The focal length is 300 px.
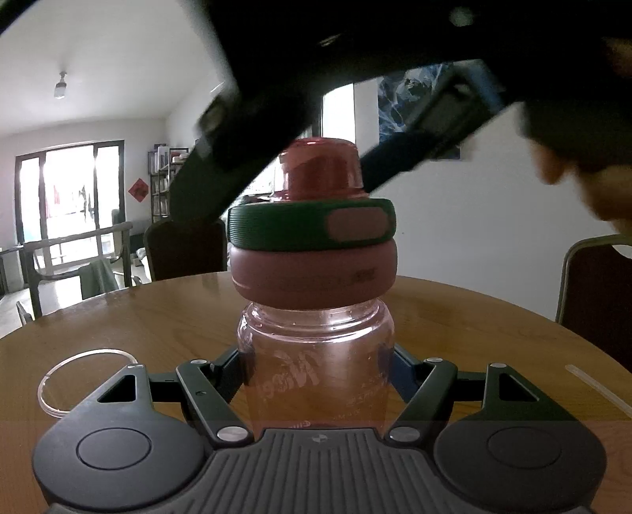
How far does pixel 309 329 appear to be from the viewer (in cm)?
9.5

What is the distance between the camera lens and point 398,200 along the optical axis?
1.79 metres

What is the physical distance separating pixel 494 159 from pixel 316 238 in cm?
165.5

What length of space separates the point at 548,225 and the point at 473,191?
1.566ft

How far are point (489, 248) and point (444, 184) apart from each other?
1.493ft

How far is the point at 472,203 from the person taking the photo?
147.8cm

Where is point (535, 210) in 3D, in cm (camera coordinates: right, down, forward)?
(109.8, -32.7, 118.4)

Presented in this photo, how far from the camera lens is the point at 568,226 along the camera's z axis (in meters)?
1.05

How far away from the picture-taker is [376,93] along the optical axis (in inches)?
68.17

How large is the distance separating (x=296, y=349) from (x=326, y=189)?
5.3 cm

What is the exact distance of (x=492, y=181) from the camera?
135.1 cm

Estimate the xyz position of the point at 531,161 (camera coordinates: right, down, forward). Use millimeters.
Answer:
(1072, -577, 1137)

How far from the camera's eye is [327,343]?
0.314ft

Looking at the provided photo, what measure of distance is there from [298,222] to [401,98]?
1.98 m

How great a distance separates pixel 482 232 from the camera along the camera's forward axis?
146.6 cm

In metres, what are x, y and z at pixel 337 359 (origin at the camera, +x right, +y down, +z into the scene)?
(0.006, 0.029, 0.098)

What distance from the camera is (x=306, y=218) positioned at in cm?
8.4
